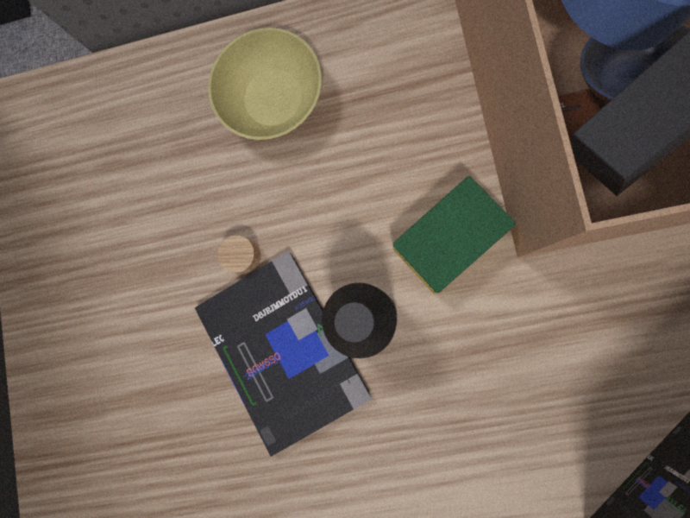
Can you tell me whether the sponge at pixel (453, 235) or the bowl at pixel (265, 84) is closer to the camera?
the sponge

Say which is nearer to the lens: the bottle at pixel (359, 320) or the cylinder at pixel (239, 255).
the bottle

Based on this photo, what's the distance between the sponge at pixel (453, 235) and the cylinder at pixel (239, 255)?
~0.223 m

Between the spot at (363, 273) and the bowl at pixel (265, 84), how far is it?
~0.246 m

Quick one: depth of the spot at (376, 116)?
~0.487 m

